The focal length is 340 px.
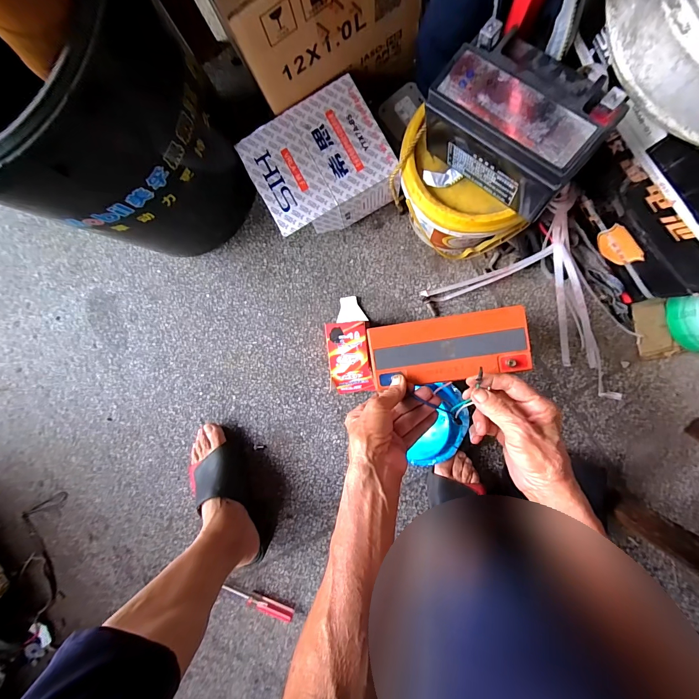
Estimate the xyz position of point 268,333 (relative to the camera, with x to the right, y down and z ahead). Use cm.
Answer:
(-14.0, -2.7, 58.4)

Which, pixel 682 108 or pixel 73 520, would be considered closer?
pixel 682 108

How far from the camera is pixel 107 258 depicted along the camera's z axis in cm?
61.7

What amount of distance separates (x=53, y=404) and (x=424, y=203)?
2.348ft

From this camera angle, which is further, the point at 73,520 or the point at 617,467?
the point at 73,520

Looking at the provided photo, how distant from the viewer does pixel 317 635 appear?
24.0 cm

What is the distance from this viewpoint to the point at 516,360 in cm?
37.9

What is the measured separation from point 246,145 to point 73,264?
0.413 m

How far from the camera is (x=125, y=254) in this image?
24.15 inches

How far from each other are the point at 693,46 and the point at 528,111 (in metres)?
0.103

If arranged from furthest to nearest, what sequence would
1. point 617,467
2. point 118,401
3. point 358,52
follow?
1. point 118,401
2. point 617,467
3. point 358,52

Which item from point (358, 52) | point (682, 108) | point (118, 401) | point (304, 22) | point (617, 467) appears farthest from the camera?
point (118, 401)

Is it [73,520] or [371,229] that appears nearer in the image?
[371,229]

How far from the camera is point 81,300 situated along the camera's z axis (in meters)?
0.617

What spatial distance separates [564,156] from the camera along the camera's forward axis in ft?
0.908

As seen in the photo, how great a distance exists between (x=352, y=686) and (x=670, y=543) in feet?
1.396

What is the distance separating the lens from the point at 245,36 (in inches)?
14.19

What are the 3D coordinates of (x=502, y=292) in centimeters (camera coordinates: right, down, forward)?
(24.4, -9.1, 54.0)

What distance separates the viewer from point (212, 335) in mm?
596

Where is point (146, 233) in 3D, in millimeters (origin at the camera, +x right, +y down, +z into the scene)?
(-273, -156, 455)

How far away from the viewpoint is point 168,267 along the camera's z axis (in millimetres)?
606

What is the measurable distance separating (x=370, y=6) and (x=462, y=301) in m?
0.395

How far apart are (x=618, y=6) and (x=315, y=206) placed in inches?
13.42
